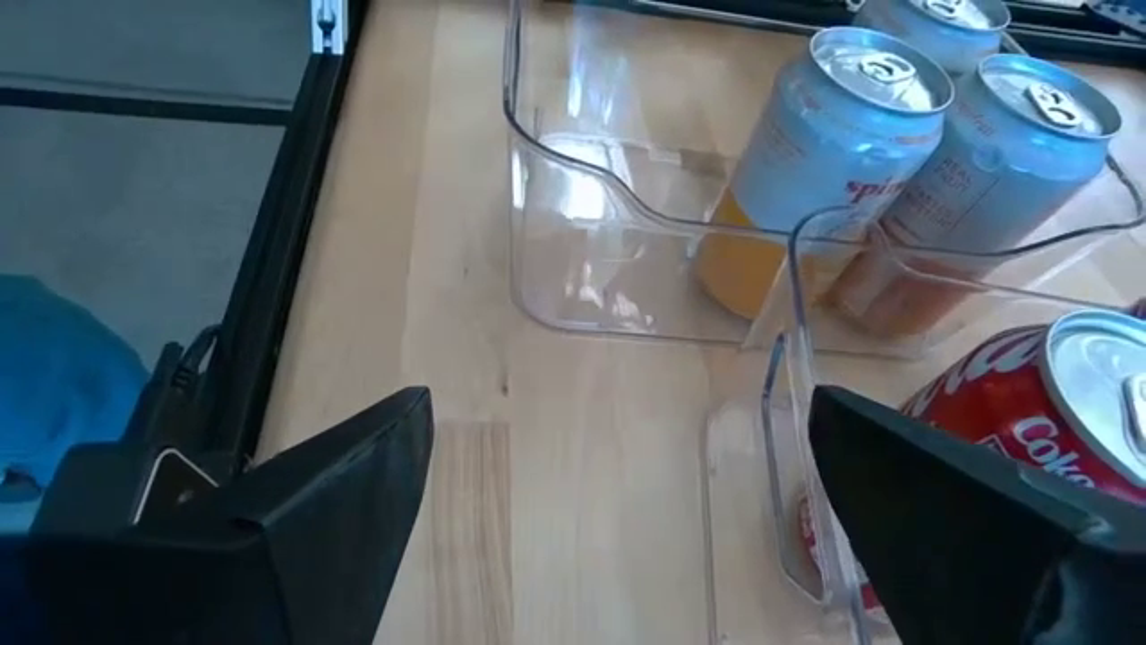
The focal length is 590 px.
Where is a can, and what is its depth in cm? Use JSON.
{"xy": [849, 126], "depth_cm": 20.9}
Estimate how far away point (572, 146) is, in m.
0.37
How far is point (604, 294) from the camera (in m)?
0.30
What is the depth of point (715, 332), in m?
0.30
